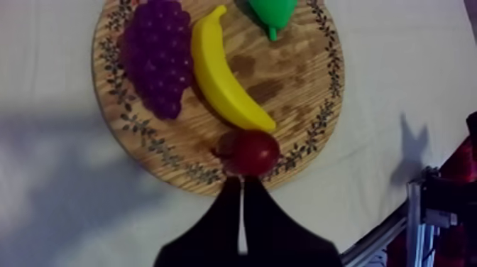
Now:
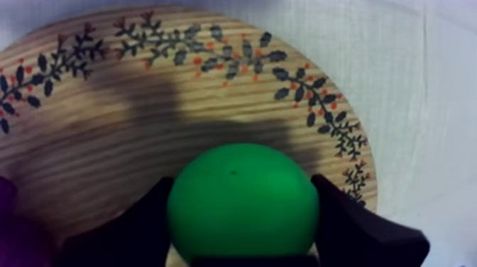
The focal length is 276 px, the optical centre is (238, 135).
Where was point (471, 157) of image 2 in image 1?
[390, 13]
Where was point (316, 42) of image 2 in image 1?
out of view
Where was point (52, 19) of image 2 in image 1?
out of view
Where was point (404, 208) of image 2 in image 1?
[354, 33]
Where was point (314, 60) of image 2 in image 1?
out of view
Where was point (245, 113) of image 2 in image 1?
out of view
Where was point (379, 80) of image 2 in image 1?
out of view
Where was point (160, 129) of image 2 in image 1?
out of view
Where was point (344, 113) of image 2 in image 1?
out of view
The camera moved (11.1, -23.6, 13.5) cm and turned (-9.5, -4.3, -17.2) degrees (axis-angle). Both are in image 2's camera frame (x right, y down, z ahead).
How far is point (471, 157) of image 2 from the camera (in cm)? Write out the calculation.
In image 1: (390, 13)
Lens distortion: too large to triangulate
Estimated depth ≈ 25.5 cm
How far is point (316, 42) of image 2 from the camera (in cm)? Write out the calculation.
In image 1: out of view, so can't triangulate
Estimated depth ≈ 15.2 cm
